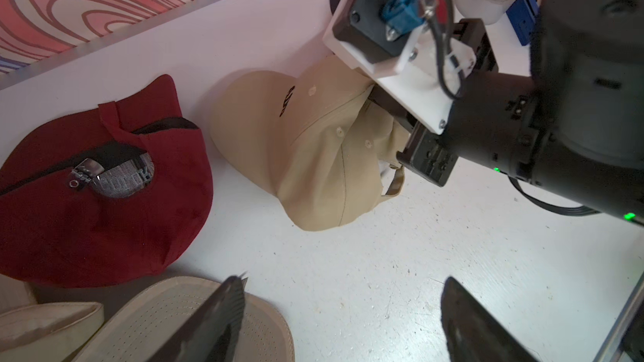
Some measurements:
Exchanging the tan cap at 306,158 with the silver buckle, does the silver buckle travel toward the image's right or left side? right
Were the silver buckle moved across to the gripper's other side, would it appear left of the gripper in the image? no
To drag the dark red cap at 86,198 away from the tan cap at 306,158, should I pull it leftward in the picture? yes
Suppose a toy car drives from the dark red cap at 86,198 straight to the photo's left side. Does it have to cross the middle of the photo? no
